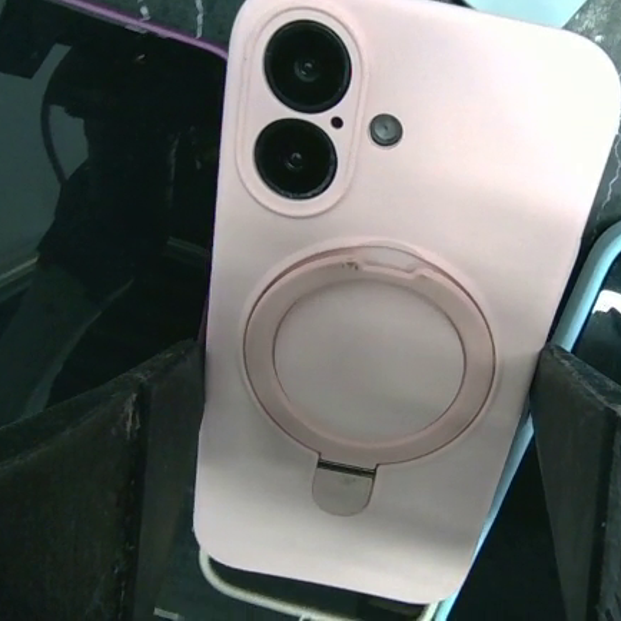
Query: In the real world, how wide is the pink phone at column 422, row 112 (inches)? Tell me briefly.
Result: Looks like 2.8 in.
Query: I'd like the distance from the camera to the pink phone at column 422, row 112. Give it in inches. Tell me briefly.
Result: Roughly 4.5 in from the viewpoint.
